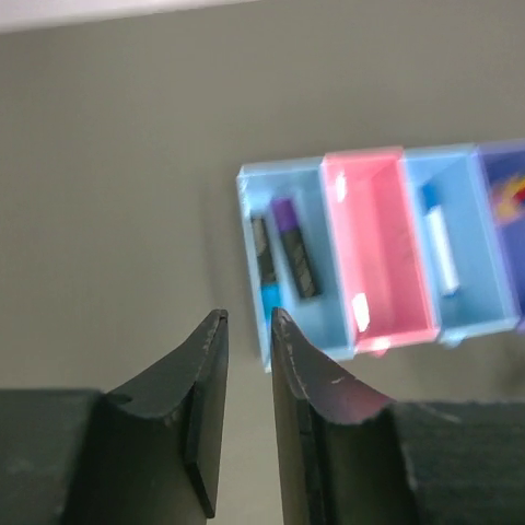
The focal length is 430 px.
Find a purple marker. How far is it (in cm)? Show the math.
Location: (301, 267)
Edge pixels: (279, 198), (310, 296)
Size in pixels = sqrt((310 - 279)^2 + (296 - 198)^2) = 103 px
True size: about 10.1 cm
Depth = focal length * true size / size in pixels = 430 * 10.1 / 103 = 42.2 cm
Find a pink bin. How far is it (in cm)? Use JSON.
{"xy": [388, 306], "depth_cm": 43.4}
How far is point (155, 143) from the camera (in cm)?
43.5
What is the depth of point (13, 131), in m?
0.42
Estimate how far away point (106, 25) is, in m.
0.45
